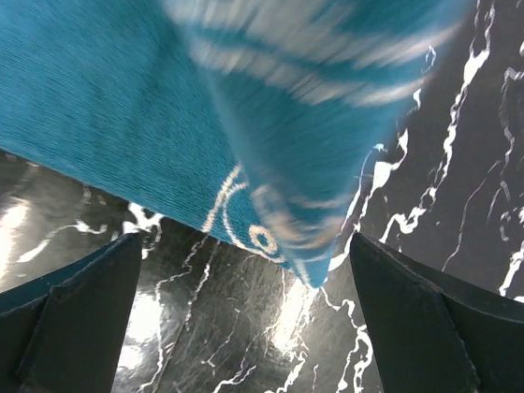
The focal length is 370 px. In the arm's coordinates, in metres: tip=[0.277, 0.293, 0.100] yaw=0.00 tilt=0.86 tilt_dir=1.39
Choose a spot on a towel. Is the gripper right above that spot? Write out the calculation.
Towel: pixel (225, 97)
Going straight down, the gripper lands at: (220, 224)
Gap right in the picture ≈ 0.003 m
Gap up in the picture ≈ 0.076 m
Picture right, in the arm's axes = (cos(yaw), sin(yaw)) = (cos(0.00), sin(0.00)) = (1.000, 0.000)
Picture up, in the arm's axes = (-sin(yaw), cos(yaw)) = (0.000, 1.000)
Move = gap right · picture right + gap up · picture up = 0.003 · (1.000, 0.000) + 0.076 · (0.000, 1.000) = (0.003, 0.076) m
New position = tip + move = (0.277, 0.293) + (0.003, 0.076) = (0.280, 0.369) m
Length of the move = √(0.003² + 0.076²) = 0.076 m
Lined up (within 0.02 m)? 0.076 ≥ 0.02, so no
